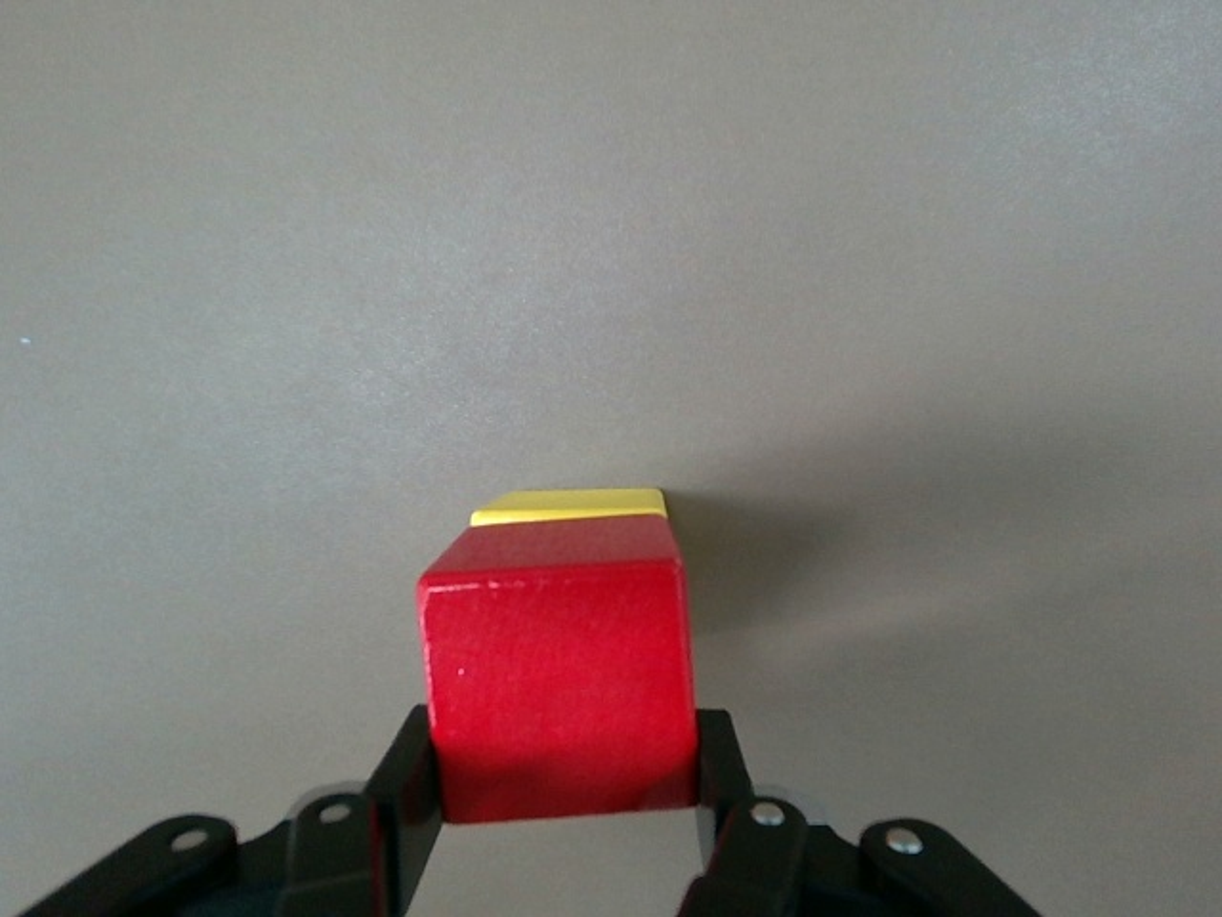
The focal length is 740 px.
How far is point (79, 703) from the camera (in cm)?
25.0
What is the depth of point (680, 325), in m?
0.23
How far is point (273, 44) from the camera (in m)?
0.23
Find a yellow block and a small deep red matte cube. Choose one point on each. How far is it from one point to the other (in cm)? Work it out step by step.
Yellow block: at (617, 501), depth ≈ 20.6 cm
Small deep red matte cube: at (554, 621), depth ≈ 13.2 cm
Offset in the image plane ≈ 2.1 cm
Depth offset = 20.6 − 13.2 = 7.4 cm
Straight-line distance = √(offset in the image plane² + depth offset²) = √(2.1² + 7.4²) = 7.7 cm
